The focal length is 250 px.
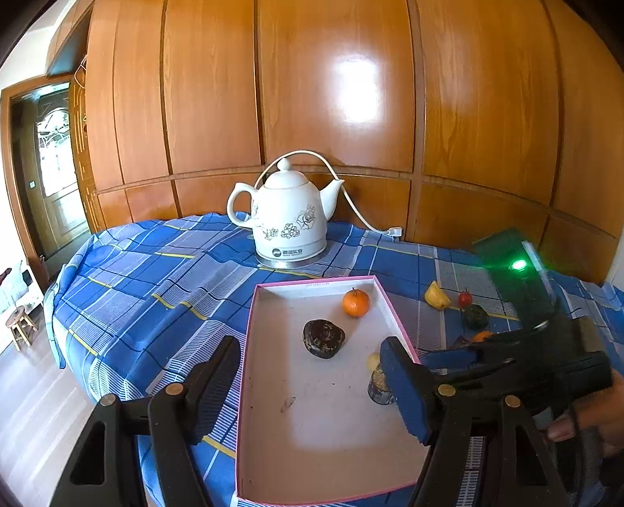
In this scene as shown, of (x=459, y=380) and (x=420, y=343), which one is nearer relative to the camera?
(x=459, y=380)

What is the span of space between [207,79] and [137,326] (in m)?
0.66

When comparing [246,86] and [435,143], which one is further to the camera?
[246,86]

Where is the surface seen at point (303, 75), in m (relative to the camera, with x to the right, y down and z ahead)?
(-0.018, -0.423, 0.473)

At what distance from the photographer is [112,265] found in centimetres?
52.0

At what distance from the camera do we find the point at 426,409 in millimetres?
62

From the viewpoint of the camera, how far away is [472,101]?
1.221 feet

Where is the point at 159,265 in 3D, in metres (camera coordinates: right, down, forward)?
(-0.358, 0.023, 0.501)

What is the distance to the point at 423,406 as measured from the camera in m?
0.06

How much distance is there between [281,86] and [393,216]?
0.42 meters

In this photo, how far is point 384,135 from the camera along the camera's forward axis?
489 mm

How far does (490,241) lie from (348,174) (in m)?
0.49

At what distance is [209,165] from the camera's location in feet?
2.20

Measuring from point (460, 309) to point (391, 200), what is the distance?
0.30 m

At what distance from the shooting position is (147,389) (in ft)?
0.72

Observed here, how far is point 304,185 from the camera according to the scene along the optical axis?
444 millimetres

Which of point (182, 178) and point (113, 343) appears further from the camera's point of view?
point (182, 178)
